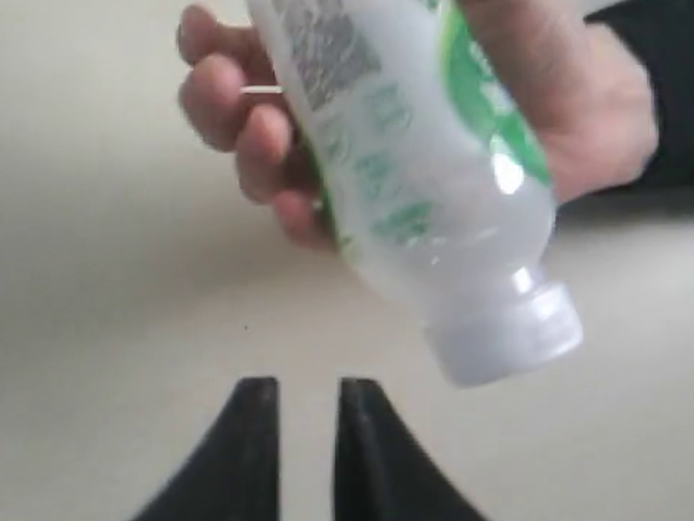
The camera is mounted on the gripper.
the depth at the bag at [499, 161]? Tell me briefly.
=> No bag in view, so I can't say.
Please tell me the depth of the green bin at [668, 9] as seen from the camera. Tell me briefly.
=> I can't find the green bin in this picture.
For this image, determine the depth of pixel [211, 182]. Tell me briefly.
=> By my estimate, pixel [211, 182] is 0.334 metres from the camera.
